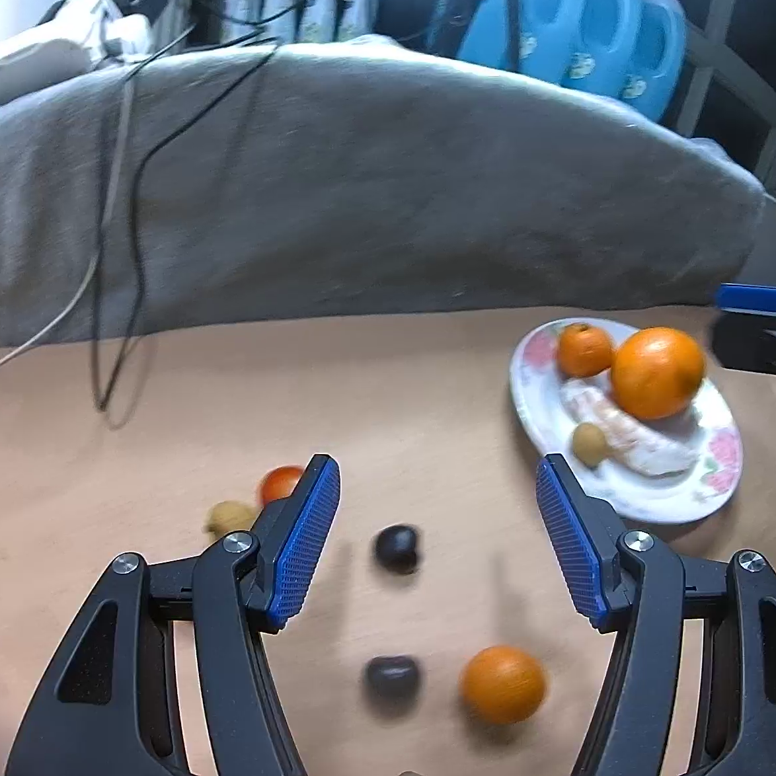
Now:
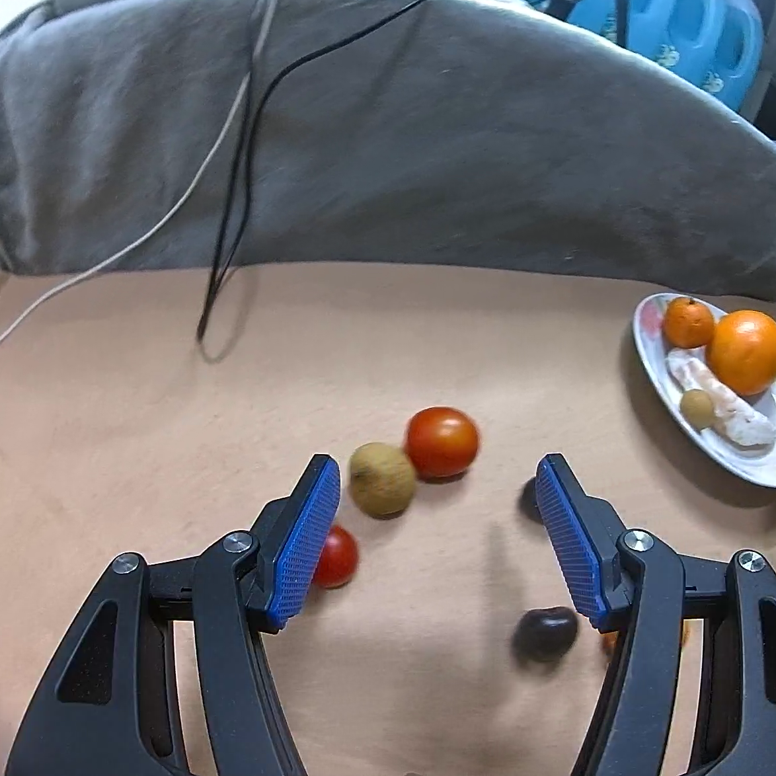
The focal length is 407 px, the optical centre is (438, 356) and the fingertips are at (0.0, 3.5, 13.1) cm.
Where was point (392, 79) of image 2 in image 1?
[242, 149]
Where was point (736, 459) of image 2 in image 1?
[640, 492]
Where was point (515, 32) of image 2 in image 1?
[354, 78]
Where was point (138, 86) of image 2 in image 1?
[36, 183]
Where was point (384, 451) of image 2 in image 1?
[232, 509]
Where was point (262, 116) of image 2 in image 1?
[137, 200]
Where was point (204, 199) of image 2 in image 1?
[106, 277]
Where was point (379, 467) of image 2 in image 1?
[225, 524]
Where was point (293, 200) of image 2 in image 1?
[176, 273]
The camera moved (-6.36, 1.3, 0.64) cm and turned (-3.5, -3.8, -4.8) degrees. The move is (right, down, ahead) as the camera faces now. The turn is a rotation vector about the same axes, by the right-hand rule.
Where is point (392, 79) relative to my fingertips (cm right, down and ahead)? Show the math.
In image 1: (242, 149)
Lens distortion: too large to triangulate
Depth ~ 18.5 cm
Right of the camera ~ -2.5 cm
Down from the camera ~ -15.2 cm
From the fingertips = (right, down, depth) - fingertips = (-2.5, -15.2, 18.5) - (0.0, 3.5, 13.1) = (-2.5, -18.7, 5.4) cm
Would the fingertips close on that exact spot? no
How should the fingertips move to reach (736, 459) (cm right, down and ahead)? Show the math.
In image 1: (640, 492)
Lens distortion: too large to triangulate
Depth ~ 21.1 cm
Right of the camera ~ 19.8 cm
Down from the camera ~ 6.9 cm
From the fingertips = (right, down, depth) - fingertips = (19.8, 6.9, 21.1) - (0.0, 3.5, 13.1) = (19.8, 3.4, 8.0) cm
Would the fingertips close on that exact spot? no
